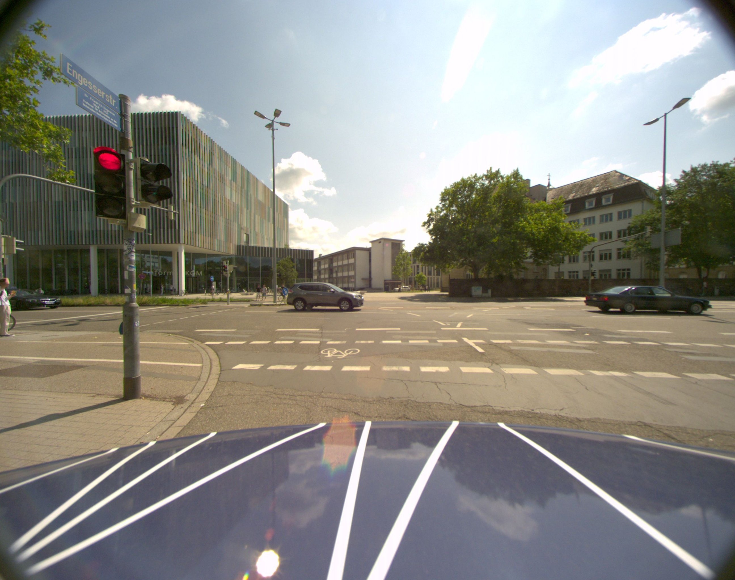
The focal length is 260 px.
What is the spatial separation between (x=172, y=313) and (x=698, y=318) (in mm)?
29277

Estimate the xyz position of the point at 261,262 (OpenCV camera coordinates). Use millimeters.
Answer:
(-23494, -6563, 56152)

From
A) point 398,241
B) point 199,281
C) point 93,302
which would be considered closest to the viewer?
point 93,302

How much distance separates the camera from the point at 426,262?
36.3 meters

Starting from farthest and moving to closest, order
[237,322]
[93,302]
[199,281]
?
[199,281] > [93,302] > [237,322]

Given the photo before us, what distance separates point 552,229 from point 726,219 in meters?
21.5

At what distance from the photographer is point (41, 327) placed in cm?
1101

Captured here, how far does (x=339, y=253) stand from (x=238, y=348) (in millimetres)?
69178

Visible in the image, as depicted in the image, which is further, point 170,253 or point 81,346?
point 170,253

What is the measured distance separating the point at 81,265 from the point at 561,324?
68.1 metres

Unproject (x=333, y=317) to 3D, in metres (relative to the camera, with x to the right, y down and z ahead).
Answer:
(-1.80, 1.23, 13.23)

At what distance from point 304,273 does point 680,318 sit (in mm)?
57617

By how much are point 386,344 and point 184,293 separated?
43.5 meters

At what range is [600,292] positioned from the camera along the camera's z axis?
107ft

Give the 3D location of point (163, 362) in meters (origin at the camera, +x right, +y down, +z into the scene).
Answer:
(-4.59, 1.54, 5.76)

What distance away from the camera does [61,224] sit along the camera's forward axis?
4046 cm

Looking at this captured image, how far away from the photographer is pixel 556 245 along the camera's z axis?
27668 millimetres

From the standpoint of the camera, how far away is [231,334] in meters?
9.08

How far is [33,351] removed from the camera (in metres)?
6.63

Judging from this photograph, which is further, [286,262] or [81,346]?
[286,262]

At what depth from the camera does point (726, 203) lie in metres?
30.5

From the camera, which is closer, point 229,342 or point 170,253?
point 229,342

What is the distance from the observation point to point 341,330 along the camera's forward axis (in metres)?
9.44
